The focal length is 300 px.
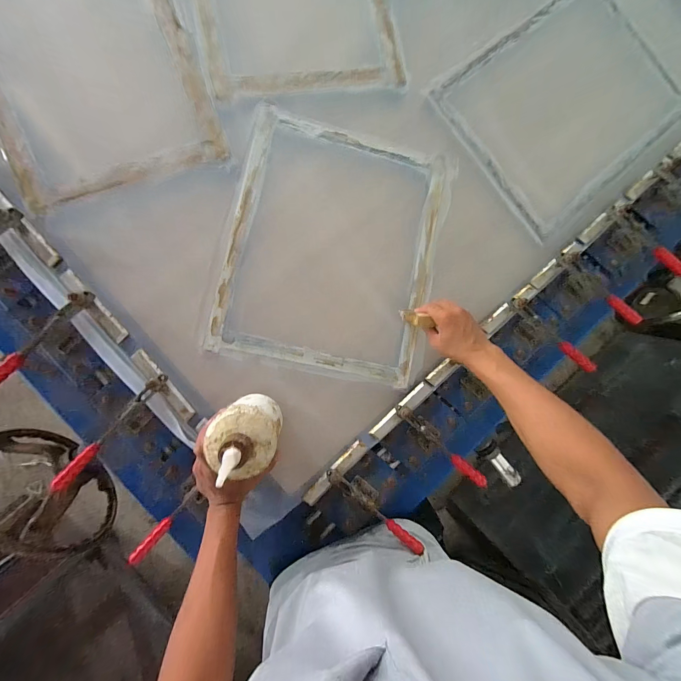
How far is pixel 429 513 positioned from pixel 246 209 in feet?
2.463

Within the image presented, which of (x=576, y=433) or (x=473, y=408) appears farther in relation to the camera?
(x=473, y=408)

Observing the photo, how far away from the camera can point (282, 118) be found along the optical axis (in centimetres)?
59.4

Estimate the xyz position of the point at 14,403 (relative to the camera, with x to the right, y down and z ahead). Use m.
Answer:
(-1.260, 0.244, 1.161)

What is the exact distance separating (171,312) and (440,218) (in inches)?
21.99

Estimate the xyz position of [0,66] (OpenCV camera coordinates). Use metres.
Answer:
(-0.617, -0.498, 0.545)

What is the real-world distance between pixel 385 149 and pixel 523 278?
399mm

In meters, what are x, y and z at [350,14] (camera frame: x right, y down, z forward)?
(0.021, -0.682, 0.629)

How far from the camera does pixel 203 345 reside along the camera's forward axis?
55.0 cm

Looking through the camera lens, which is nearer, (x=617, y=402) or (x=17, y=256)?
(x=17, y=256)

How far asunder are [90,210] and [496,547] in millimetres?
1573

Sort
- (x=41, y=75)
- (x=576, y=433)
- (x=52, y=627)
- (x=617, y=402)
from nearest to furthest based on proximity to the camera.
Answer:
1. (x=576, y=433)
2. (x=41, y=75)
3. (x=52, y=627)
4. (x=617, y=402)

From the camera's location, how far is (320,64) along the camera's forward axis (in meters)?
0.618

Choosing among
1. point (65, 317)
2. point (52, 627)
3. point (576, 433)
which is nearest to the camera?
point (576, 433)

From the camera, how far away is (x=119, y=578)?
110.0 cm

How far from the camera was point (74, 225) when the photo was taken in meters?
0.532

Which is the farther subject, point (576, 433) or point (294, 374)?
point (294, 374)

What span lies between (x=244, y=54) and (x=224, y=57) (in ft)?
0.131

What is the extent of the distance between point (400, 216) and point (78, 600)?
5.056ft

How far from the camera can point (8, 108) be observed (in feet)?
1.785

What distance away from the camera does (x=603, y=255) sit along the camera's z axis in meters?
0.672

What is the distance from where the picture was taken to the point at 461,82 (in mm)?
642

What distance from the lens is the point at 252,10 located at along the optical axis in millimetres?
594
